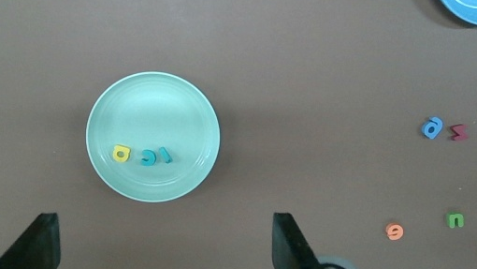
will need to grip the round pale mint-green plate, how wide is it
0.197 meters

